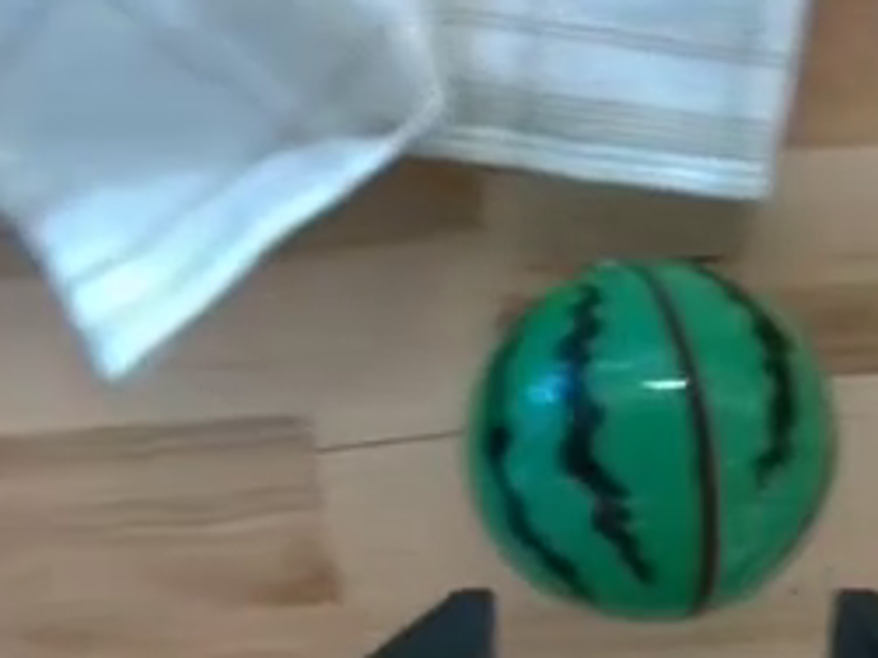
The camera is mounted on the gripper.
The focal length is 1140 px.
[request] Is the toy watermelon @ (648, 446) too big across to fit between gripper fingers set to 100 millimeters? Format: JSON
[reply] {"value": false}
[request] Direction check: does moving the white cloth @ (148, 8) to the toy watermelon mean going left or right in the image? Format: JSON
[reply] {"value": "right"}
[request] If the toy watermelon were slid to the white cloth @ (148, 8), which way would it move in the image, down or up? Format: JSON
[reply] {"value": "up"}
